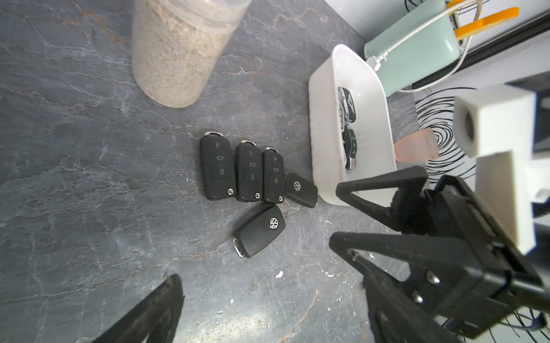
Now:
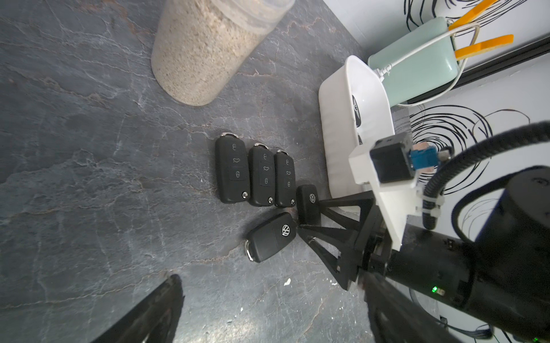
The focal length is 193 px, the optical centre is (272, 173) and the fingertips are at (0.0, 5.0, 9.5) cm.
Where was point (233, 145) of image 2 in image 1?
[217, 143]
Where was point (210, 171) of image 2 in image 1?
[195, 170]
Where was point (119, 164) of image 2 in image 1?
[105, 168]
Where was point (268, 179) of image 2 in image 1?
[255, 175]
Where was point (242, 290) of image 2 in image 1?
[232, 283]
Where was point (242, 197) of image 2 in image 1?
[227, 194]
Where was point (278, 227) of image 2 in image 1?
[265, 221]
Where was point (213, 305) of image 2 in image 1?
[202, 297]
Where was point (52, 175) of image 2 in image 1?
[42, 181]
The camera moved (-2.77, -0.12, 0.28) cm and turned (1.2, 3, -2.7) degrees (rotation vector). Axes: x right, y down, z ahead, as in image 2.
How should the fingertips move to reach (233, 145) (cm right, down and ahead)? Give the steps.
In image 1: (217, 143)
Lens distortion: small
Corrected for the turn = (217, 143) rotated by (-1.2, -3, 2.7) degrees = (208, 144)
Parallax in x = 208 − 233 = -25 px
Pixels from centre = 208 − 272 = -64 px
Depth = (focal length × move right − pixels from centre × move ahead) / parallax = (193 × (-2.77) − (-64) × 0.28) / (-25) = (-534.61 − (-17.92)) / (-25) = -516.69 / (-25) = 20.7 cm
Right of the camera ≈ -4.2 cm
Down from the camera ≈ -2.8 cm
Offset = (right, down, depth) − fingertips = (-4.2, -2.8, 20.7) − (0.0, 5.0, 9.5) = (-4.2, -7.8, 11.2) cm
Would the fingertips close on that exact spot? no
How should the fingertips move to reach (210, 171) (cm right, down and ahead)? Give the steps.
In image 1: (195, 170)
Lens distortion: small
Corrected for the turn = (195, 170) rotated by (-1.2, -3, 2.7) degrees = (183, 170)
Parallax in x = 183 − 210 = -27 px
Pixels from centre = 183 − 272 = -89 px
Depth = (focal length × move right − pixels from centre × move ahead) / parallax = (193 × (-2.77) − (-89) × 0.28) / (-27) = (-534.61 − (-24.92)) / (-27) = -509.69 / (-27) = 18.9 cm
Right of the camera = (x − centre x) × depth / focal length = (210 − 272) × 18.9 / 193 = -6.1 cm
Down from the camera = (y − centre y) × depth / focal length = (171 − 173) × 18.9 / 193 = -0.2 cm
Offset = (right, down, depth) − fingertips = (-6.1, -0.2, 18.9) − (0.0, 5.0, 9.5) = (-6.1, -5.2, 9.4) cm
Would the fingertips close on that exact spot? no
